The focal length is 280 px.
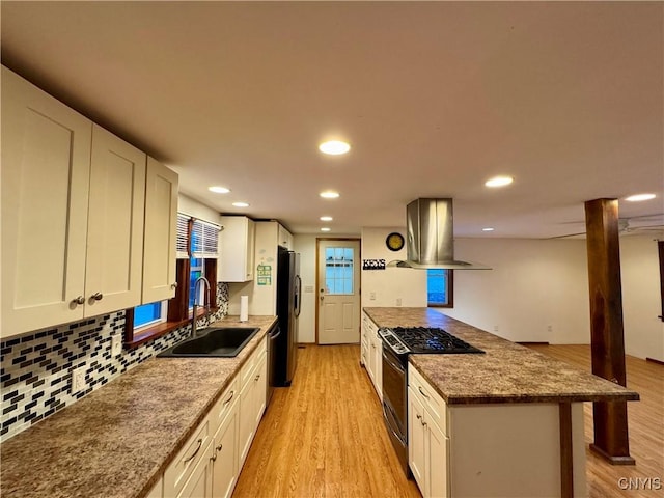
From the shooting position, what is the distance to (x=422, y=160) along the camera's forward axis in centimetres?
160

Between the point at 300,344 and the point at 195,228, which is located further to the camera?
the point at 300,344

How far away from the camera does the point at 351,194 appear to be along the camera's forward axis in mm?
2391

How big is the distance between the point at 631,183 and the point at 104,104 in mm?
3131

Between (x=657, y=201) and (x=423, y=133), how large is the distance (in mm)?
2904

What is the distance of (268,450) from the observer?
2340 millimetres

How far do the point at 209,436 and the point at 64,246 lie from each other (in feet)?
3.45

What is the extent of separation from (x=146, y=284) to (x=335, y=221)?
9.08 ft

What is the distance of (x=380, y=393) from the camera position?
121 inches

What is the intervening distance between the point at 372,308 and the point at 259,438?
7.42 ft

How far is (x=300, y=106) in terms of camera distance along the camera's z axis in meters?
1.04

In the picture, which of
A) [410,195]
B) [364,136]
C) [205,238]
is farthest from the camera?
[205,238]

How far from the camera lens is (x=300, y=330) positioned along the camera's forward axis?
548 cm

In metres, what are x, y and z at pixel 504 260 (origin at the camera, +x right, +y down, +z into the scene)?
(3.59, 0.25, 5.85)

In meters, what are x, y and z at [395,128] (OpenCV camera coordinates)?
(0.28, -0.52, 1.21)

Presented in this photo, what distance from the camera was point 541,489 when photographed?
1.46 m

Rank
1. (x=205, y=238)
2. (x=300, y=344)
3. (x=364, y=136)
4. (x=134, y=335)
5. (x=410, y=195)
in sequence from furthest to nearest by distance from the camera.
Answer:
(x=300, y=344), (x=205, y=238), (x=410, y=195), (x=134, y=335), (x=364, y=136)

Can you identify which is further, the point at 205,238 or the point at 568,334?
the point at 568,334

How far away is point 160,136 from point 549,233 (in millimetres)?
5962

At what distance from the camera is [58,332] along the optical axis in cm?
126

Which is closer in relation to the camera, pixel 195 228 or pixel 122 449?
pixel 122 449

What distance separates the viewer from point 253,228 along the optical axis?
11.9 ft

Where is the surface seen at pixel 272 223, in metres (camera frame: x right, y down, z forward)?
(-0.79, -0.34, 3.74)
